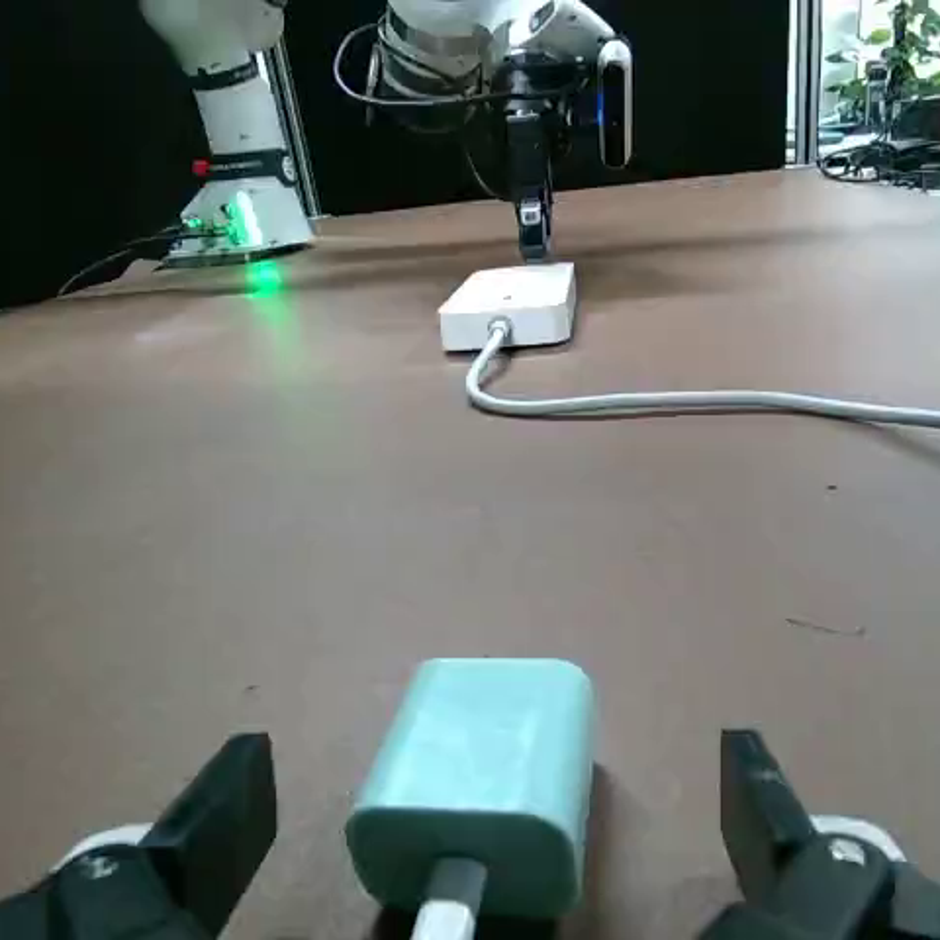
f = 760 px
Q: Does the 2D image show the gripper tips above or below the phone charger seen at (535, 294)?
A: below
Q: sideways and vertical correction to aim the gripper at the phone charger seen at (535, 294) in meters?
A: 0.00 m right, 0.13 m up
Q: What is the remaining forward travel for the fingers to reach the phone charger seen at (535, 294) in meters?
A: 0.39 m
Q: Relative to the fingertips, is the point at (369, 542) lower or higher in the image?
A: higher
